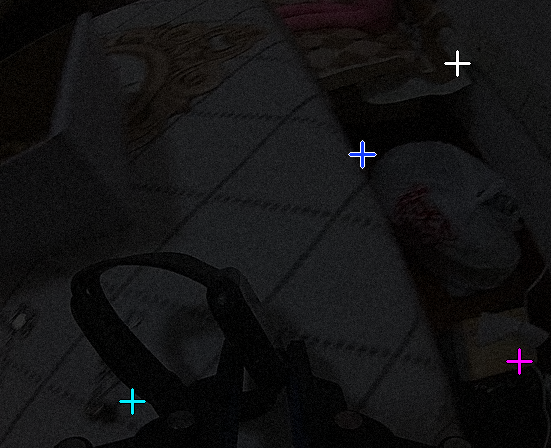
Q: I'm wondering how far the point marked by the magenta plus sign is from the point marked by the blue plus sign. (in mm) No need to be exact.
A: About 478 mm, straight-line.
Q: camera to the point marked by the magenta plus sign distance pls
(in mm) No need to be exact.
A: 432 mm or so.
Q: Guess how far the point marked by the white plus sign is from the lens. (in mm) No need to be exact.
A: Maybe 540 mm.
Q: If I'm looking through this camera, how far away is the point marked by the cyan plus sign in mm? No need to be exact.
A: I'd estimate 130 mm.
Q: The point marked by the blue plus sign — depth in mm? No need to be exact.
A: Estimated at 690 mm.
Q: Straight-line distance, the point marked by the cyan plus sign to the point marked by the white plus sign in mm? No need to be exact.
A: Best guess: 675 mm.
